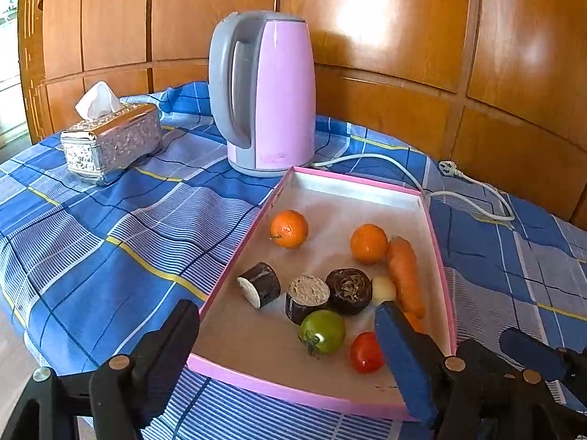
The green tomato at [323, 331] is approximately 33 mm in width.
Measured from the camera, the lilac kettle is 353 mm away.
The lilac kettle at [265, 94] and the pink-rimmed tray at [289, 392] are 337 mm apart.
The real-world distance between the red tomato at [365, 352] and the carrot at [405, 274] is approximately 93 mm.
